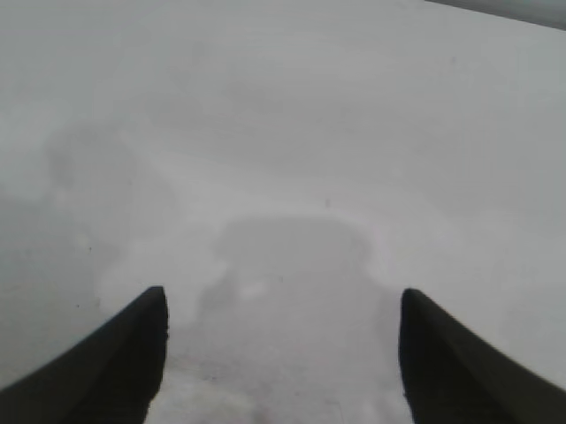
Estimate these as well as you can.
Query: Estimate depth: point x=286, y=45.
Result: About 26.7 cm
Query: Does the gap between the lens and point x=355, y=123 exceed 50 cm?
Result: No
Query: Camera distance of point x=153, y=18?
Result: About 27.3 cm
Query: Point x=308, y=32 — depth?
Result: About 26.8 cm
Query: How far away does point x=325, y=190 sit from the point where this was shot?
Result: About 25.2 cm
